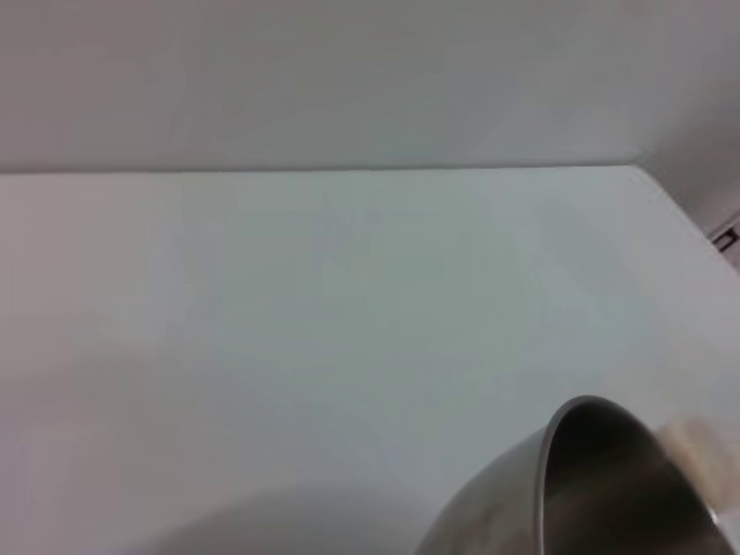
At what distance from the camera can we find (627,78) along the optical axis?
2.122 ft

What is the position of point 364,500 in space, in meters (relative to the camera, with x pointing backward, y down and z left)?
(-0.373, 0.116, -0.001)

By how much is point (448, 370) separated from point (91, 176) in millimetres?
256

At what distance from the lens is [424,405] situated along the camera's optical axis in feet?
1.430

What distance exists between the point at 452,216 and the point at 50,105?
323 millimetres

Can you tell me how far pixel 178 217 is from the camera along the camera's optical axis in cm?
44.5

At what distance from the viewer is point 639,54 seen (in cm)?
62.3

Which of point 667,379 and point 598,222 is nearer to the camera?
point 667,379

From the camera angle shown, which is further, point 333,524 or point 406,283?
point 406,283

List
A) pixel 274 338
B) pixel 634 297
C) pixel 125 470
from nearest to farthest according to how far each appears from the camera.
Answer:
pixel 125 470
pixel 274 338
pixel 634 297

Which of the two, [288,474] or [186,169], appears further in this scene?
[186,169]

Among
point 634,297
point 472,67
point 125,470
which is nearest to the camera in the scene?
point 125,470

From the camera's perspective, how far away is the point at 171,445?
34.4 cm

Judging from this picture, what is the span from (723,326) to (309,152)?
44.7 cm

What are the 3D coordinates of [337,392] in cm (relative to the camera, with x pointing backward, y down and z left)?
(-41.1, 6.6, 1.5)

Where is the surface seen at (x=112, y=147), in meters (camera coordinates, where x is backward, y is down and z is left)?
(-0.426, -0.080, 0.150)

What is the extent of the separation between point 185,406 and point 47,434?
0.066m

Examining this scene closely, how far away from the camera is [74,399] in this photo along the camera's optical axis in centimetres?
33.8

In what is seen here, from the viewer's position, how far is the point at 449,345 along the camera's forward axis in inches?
18.98

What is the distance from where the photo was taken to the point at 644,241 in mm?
734

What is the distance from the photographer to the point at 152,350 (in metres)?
0.374

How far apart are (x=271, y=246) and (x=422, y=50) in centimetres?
16.9

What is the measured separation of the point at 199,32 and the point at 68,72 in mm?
71
